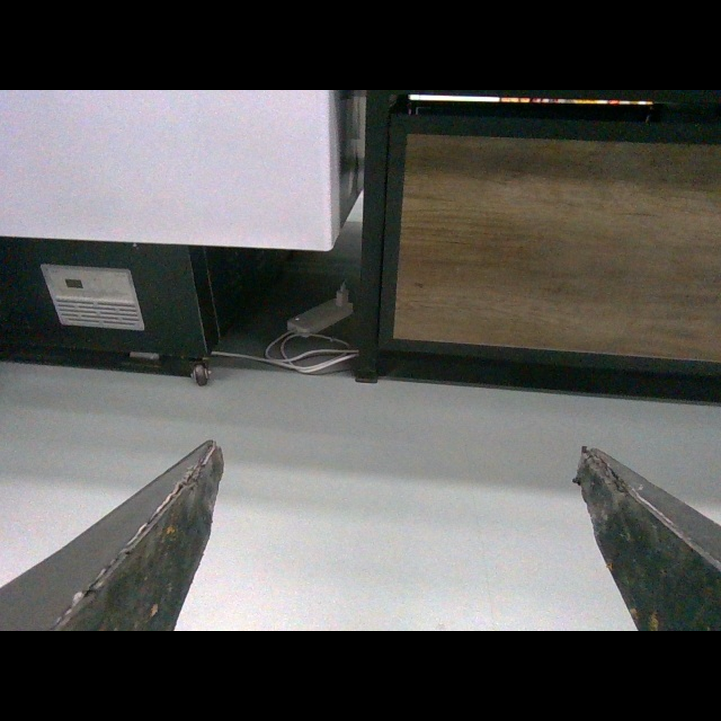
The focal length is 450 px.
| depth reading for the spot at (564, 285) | 86.4 cm |
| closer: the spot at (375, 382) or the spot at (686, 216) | the spot at (686, 216) |
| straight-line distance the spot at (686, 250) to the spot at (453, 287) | 41.9 cm |
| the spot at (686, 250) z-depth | 80.7 cm |
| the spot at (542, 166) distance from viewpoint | 76.1 cm |
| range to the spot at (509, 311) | 90.4 cm |
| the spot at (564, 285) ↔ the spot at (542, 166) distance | 22.9 cm |
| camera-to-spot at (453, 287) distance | 89.1 cm |
